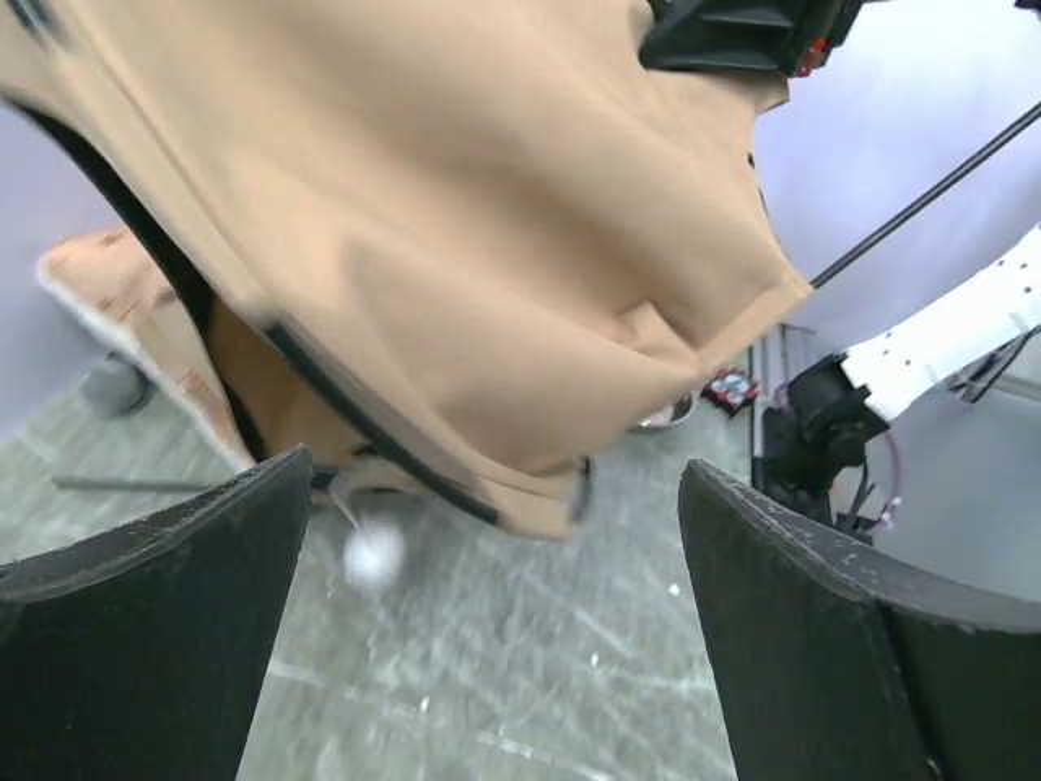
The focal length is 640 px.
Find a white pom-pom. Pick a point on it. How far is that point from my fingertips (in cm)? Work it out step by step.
Where the fingertips would meet: at (492, 470), depth ≈ 14.9 cm
White pom-pom: at (374, 554), depth ≈ 56.0 cm
Ahead = object depth - fingertip depth = 56.0 - 14.9 = 41.1 cm
Right of the fingertips ≈ -12.0 cm
Down from the fingertips ≈ 12.3 cm
Straight-line distance = √(ahead² + right² + down²) = √(41.1² + (-12.0)² + 12.3²) = 44.5 cm
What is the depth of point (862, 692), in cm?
6.9
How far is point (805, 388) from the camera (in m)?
0.62
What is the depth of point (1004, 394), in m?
0.88
